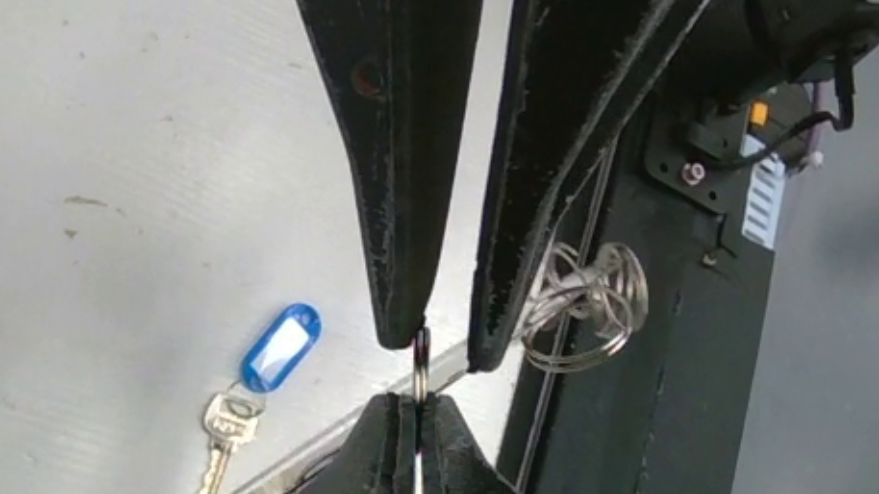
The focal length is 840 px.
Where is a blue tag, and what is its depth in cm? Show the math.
Pixel: (289, 337)
Endpoints: (249, 386), (313, 310)
Size in the image = sqrt((313 - 249)**2 + (386 - 310)**2) = 99 px
True size ~ 4.7 cm
Depth = focal length * true size / size in the image = 840 * 4.7 / 99 = 39.9 cm
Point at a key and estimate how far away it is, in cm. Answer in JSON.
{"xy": [233, 408], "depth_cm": 38.1}
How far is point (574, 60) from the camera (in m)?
0.10
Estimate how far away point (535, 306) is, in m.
0.46
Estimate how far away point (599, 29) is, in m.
0.09
